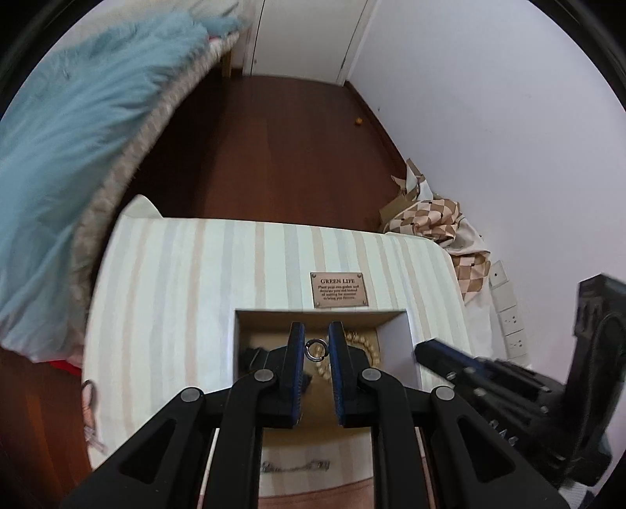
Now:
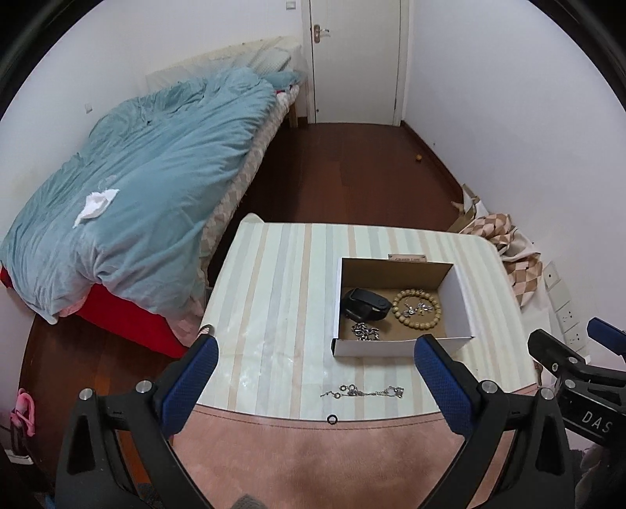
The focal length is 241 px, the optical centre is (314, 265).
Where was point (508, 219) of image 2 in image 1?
[457, 208]
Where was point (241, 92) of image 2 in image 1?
[168, 38]
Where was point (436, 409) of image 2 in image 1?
[369, 475]
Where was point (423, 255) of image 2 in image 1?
[359, 274]
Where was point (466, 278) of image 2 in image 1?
[415, 305]
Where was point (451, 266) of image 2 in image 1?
[400, 313]
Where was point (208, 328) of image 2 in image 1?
[89, 384]
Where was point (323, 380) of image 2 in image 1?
hidden
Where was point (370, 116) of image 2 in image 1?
[312, 72]
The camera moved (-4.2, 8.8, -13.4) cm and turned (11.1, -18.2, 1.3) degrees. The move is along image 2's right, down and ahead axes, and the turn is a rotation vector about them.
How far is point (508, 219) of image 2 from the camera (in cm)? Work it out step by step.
In image 1: (457, 208)
Lens distortion: too large to triangulate
Depth ≈ 68.4 cm
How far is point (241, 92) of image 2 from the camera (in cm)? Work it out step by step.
In image 1: (168, 38)
Lens distortion: too large to triangulate
Depth ≈ 96.0 cm
